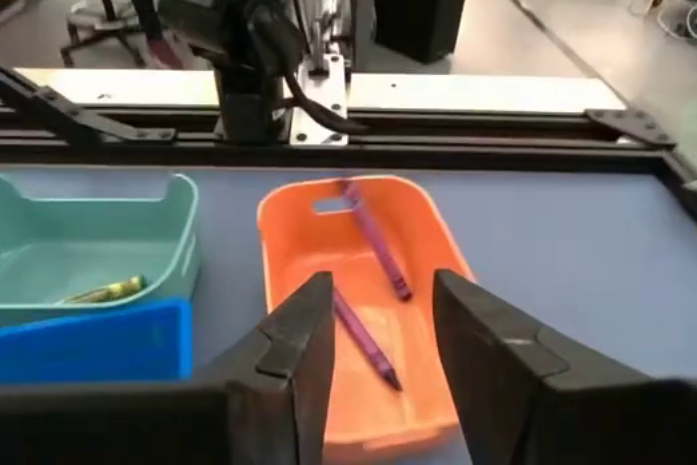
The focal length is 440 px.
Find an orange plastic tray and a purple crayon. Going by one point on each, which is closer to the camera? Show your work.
Orange plastic tray: pixel (405, 432), depth ≈ 17.2 cm
Purple crayon: pixel (351, 195), depth ≈ 28.1 cm
Comparison: 17.2 < 28.1
Closer to the camera: orange plastic tray
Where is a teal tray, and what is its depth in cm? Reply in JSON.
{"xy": [14, 251], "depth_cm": 29.3}
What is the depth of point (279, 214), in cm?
26.7
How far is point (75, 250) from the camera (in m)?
0.30
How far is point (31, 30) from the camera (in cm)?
260.6
